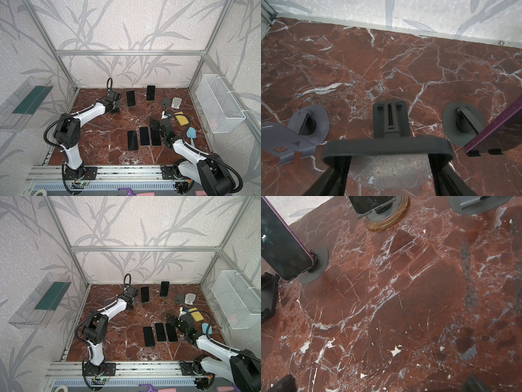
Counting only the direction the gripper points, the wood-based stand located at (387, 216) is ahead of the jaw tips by 0.26 m.
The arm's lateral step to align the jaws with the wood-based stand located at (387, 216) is 0.02 m right.
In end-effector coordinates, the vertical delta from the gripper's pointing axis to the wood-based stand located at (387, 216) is 0.06 m up.
